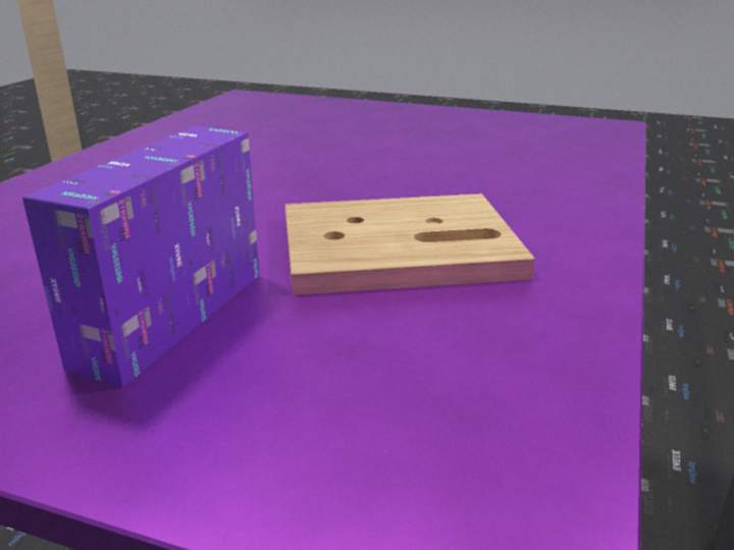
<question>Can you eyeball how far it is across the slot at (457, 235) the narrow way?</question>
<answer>roughly 2.6 cm</answer>
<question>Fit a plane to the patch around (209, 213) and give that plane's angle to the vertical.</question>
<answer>roughly 0°</answer>
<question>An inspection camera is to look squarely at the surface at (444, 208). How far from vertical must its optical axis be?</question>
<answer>roughly 0°</answer>
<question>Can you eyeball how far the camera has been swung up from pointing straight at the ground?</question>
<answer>roughly 63°</answer>
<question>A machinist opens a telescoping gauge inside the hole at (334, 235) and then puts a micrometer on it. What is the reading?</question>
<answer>roughly 2.1 cm</answer>
